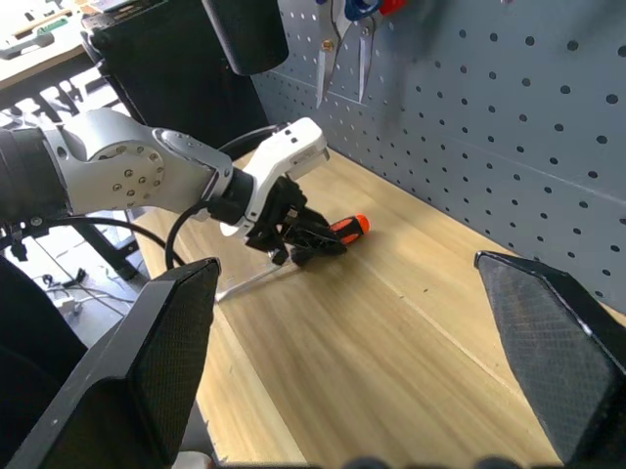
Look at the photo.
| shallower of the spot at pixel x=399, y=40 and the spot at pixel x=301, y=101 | spot at pixel x=399, y=40 |
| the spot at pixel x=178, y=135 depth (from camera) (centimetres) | 29.9 |
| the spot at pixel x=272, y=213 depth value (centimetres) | 34.2 |
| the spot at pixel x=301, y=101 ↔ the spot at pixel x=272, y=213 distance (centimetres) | 29.3 |
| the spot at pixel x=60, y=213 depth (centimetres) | 25.3 |
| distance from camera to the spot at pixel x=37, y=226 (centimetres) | 24.6 |
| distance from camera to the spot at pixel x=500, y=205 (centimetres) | 33.6 |
